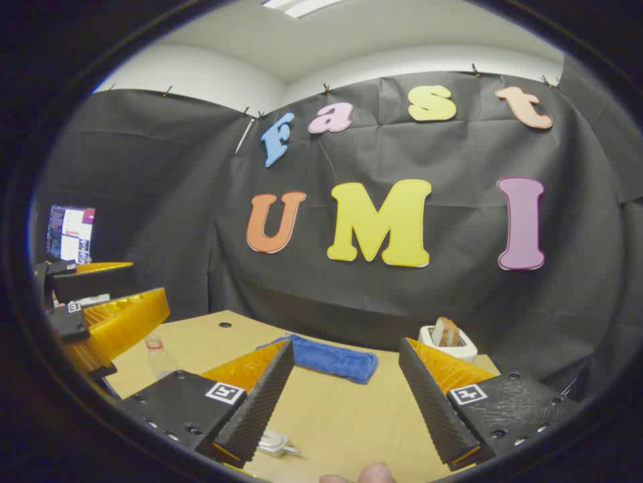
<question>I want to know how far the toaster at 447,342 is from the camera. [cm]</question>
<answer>About 38.0 centimeters from the camera.</answer>
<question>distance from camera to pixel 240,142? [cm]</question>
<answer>Roughly 122.9 centimeters from the viewpoint.</answer>
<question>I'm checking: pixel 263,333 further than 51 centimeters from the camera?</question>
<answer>Yep</answer>
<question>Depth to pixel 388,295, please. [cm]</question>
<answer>59.0 centimeters.</answer>
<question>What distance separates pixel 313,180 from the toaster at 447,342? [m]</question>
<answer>Best guess: 0.776 meters.</answer>
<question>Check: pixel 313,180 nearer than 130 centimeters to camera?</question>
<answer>Yep</answer>
